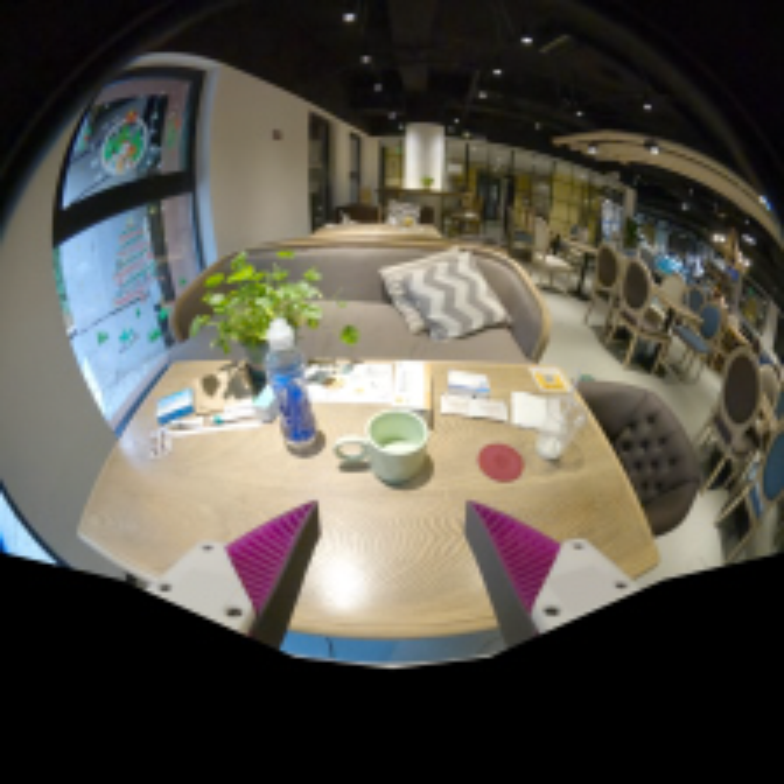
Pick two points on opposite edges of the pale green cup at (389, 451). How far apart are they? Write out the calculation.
Actual span ≈ 11.5 cm
Edges: (367, 421), (408, 478)
Span in pixels = √((408 − 367)² + (478 − 421)²) = 70 px
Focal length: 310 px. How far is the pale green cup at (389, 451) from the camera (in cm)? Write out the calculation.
Distance = focal length × actual span ÷ span in pixels = 310 × 11.5 ÷ 70 = 50.9 cm
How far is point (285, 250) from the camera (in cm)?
151.9
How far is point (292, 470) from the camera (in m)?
0.506
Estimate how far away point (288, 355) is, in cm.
45.2
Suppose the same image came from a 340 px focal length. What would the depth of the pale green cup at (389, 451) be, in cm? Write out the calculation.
Distance = focal length × actual span ÷ span in pixels = 340 × 11.5 ÷ 70 = 55.9 cm
